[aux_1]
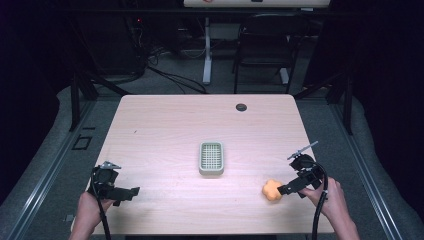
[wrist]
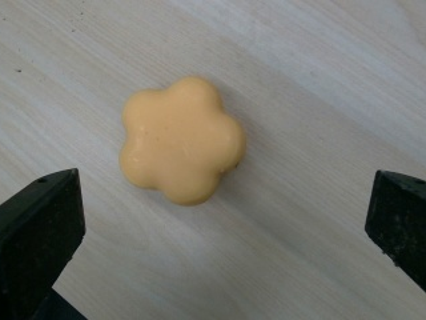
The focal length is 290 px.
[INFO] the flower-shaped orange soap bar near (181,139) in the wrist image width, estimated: 61 mm.
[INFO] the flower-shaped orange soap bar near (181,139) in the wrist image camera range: 136 mm.
